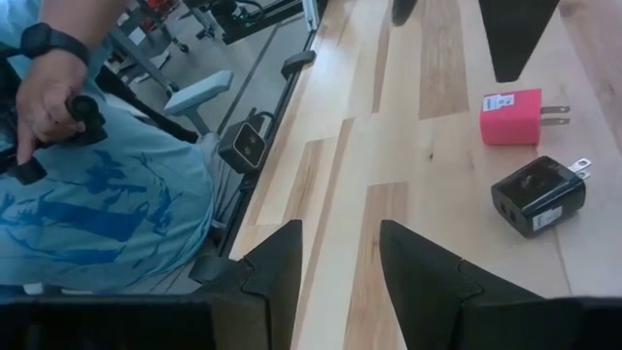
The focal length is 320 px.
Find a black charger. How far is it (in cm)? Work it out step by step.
Location: (538, 195)
Endpoints: (530, 163), (564, 219)
Apparent size = sqrt((564 - 530)**2 + (219 - 163)**2) = 66 px
Actual size ~ 3.9 cm
Distance = focal length * actual size / apparent size = 320 * 3.9 / 66 = 18.9 cm
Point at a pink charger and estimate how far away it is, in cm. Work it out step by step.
Location: (512, 110)
Endpoints: (524, 90), (524, 144)
Apparent size = 144 - 90 = 54 px
Actual size ~ 4.0 cm
Distance = focal length * actual size / apparent size = 320 * 4.0 / 54 = 23.7 cm
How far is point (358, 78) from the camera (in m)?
0.411
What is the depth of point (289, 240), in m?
0.087
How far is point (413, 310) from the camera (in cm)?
8.0
